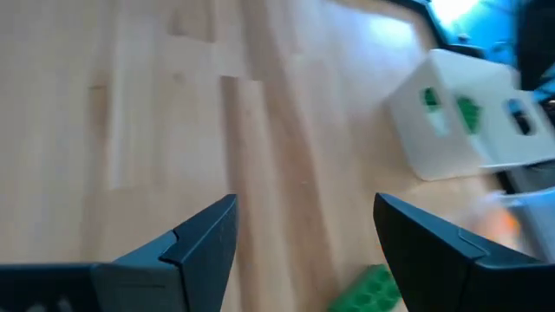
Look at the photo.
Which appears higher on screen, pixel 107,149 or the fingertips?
pixel 107,149
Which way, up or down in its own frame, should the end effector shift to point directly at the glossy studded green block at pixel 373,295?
down
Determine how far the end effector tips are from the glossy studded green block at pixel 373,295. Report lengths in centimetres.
approximately 16.3 cm
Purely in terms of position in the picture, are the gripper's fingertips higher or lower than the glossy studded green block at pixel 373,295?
higher
